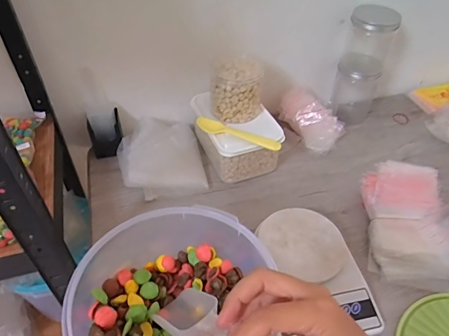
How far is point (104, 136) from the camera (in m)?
0.721
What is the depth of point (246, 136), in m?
0.659
